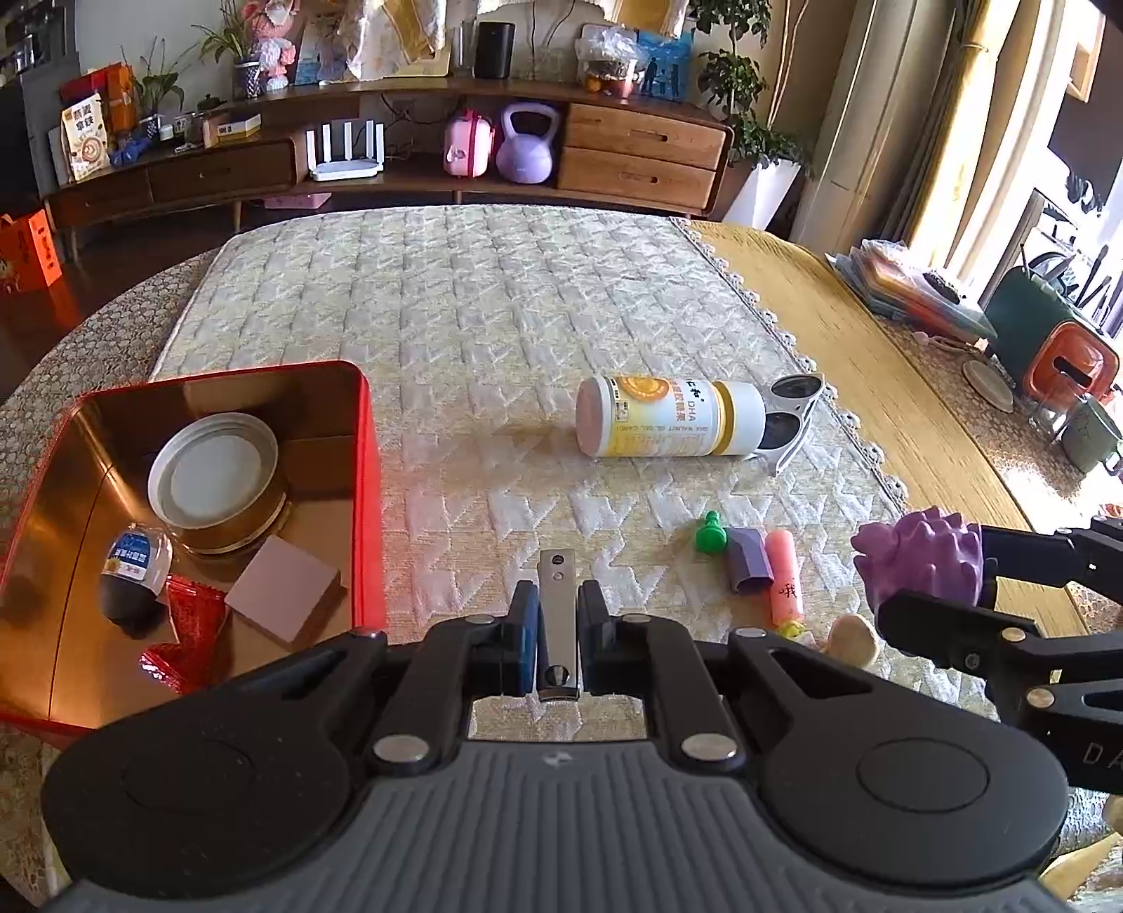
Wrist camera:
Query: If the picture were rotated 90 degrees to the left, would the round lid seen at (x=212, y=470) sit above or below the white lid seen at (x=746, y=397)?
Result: below
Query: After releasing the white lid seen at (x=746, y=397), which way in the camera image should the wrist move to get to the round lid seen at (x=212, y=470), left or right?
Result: left
